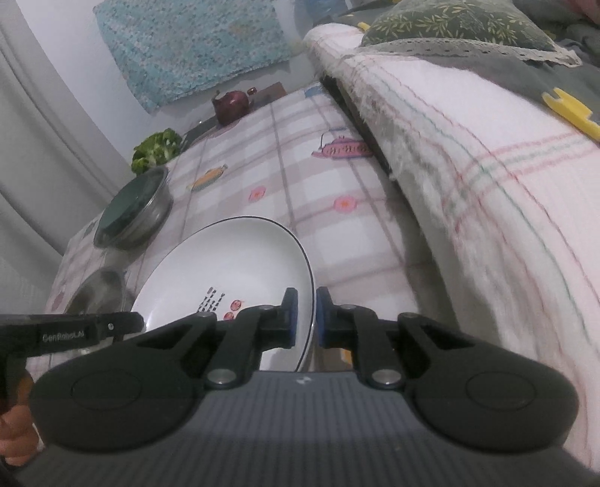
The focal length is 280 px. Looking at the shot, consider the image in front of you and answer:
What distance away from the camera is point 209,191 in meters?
0.37

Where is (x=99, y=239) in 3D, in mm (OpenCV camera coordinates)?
(-319, 16, 350)

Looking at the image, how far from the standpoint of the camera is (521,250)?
0.10m

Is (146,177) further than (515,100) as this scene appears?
Yes

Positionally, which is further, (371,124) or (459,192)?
(371,124)

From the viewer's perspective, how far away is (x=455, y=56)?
26.9 centimetres

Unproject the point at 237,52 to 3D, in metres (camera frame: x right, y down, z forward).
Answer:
(-0.485, -1.273, 1.685)

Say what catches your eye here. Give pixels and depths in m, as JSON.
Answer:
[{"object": "plate", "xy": [233, 270], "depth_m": 0.200}]

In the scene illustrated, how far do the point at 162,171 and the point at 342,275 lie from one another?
0.33 m

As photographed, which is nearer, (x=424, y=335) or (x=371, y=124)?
(x=424, y=335)

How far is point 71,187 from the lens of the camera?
4.361 ft

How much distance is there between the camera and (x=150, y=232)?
0.36 metres

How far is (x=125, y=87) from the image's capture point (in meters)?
1.69

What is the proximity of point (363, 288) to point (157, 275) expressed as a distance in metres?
0.16

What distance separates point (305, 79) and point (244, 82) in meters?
0.47

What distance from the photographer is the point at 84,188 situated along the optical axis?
1431 millimetres

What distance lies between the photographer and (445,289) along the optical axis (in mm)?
168
